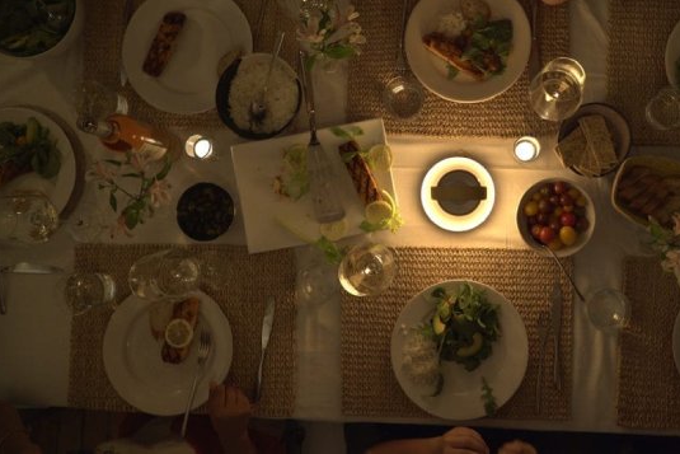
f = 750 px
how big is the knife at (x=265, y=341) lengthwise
~0.21 m

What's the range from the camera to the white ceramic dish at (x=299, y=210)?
~1.50 m

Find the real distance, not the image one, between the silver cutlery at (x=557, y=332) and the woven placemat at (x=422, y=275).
~0.29 m

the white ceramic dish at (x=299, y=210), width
~0.22 m

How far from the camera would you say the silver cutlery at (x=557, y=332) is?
~1.48 m

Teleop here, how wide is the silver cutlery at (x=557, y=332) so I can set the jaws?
~0.02 m

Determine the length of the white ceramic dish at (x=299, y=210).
~0.32 m

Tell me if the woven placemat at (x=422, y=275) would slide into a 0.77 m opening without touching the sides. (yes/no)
yes

